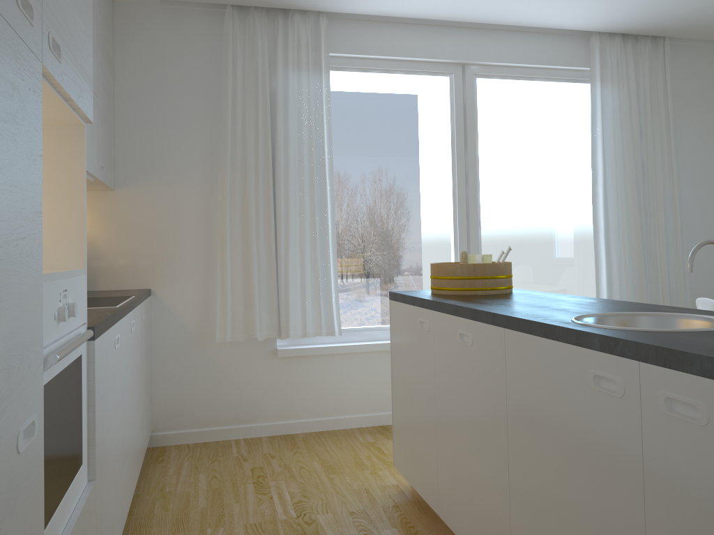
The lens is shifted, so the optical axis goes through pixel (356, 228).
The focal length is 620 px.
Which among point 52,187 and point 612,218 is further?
point 612,218

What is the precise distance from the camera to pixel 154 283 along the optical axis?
3.76m

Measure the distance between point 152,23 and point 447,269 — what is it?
2.45 m

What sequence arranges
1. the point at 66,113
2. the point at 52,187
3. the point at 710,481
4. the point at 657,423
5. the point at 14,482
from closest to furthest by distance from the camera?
the point at 14,482
the point at 710,481
the point at 657,423
the point at 66,113
the point at 52,187

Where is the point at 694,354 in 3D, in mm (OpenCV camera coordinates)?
(630, 236, 1154)

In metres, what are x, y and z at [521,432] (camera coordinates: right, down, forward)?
(0.48, 0.59, 1.79)

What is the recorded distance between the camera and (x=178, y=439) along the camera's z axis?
3746 millimetres

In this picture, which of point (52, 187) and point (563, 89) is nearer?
point (52, 187)

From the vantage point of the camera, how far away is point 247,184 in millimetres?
3837

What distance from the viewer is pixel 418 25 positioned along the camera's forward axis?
13.9ft

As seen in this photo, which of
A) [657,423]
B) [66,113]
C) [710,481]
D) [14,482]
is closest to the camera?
[14,482]

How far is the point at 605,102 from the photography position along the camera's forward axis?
4531 millimetres

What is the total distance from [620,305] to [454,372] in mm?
619

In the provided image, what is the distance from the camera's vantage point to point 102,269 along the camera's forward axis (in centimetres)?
369

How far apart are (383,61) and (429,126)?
545mm

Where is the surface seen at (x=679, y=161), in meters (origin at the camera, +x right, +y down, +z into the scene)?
(2.46, -0.51, 4.71)

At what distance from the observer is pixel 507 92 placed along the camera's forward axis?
449 centimetres

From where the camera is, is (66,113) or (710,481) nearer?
(710,481)

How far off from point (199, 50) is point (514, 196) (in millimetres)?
2385

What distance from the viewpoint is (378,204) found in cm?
422

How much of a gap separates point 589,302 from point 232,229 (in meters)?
2.29

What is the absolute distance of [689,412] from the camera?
118cm

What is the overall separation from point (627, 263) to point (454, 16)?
213 centimetres
